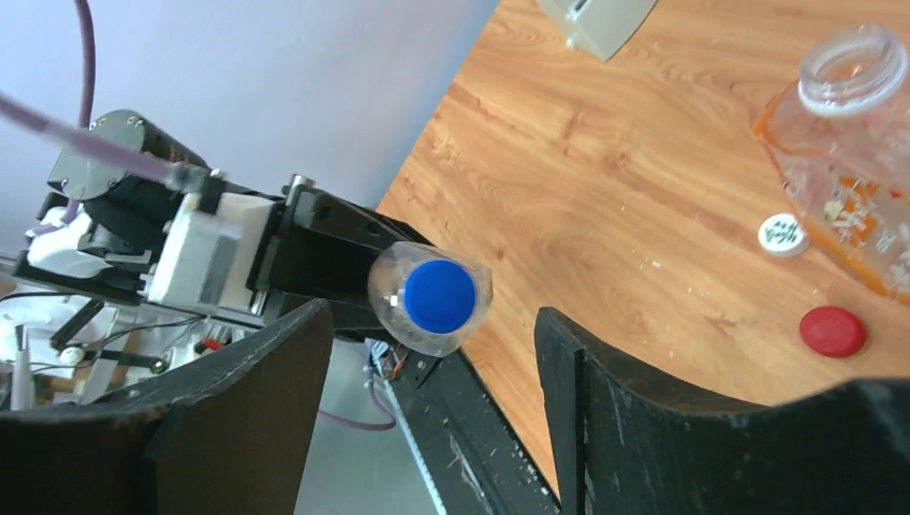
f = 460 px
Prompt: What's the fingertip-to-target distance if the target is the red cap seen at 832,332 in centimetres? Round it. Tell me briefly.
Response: My estimate: 28 cm.

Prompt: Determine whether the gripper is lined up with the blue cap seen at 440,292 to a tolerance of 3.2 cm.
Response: yes

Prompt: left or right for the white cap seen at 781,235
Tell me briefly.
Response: Right, that's it.

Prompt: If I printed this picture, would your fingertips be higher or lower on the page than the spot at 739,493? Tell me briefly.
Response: In the picture, the fingertips appear higher than the spot at 739,493.

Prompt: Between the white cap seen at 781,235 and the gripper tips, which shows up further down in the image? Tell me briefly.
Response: The gripper tips are further down in the image.

